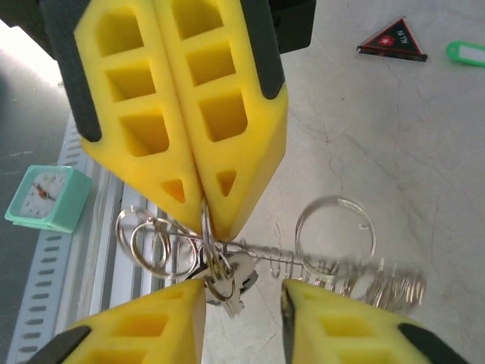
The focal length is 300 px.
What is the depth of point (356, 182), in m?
0.264
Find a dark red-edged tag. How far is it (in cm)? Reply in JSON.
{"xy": [395, 42], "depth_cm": 31.5}
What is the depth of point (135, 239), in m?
0.279
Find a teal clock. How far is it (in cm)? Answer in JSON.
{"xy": [51, 195], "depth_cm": 28.7}
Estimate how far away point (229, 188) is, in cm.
7.4
